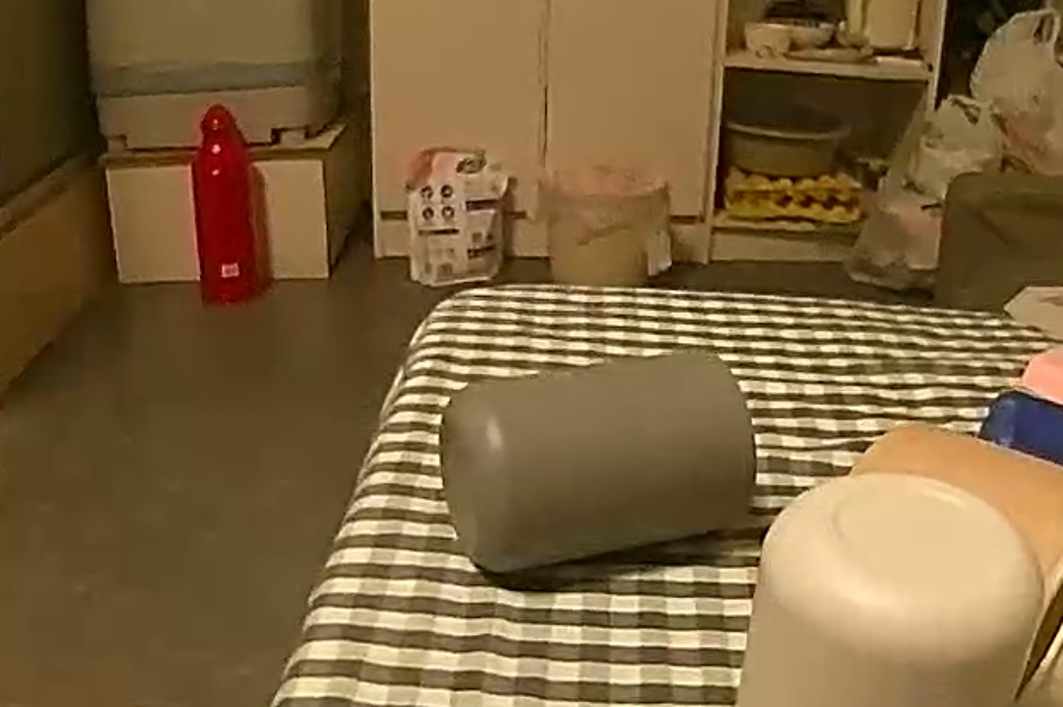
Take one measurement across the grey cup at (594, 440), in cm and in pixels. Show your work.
Physical size ≈ 7.1 cm
Endpoints: (580, 366), (618, 560)
Apparent size = √((618 - 580)² + (560 - 366)²) = 198 px
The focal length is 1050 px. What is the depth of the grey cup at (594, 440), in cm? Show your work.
Depth = focal length · physical size / apparent size = 1050 · 7.1 / 198 = 37.7 cm
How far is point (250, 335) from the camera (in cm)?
184.0
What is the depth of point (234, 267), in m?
1.960
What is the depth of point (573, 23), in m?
1.970
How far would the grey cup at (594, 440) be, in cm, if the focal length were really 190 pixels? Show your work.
Depth = focal length · physical size / apparent size = 190 · 7.1 / 198 = 6.8 cm
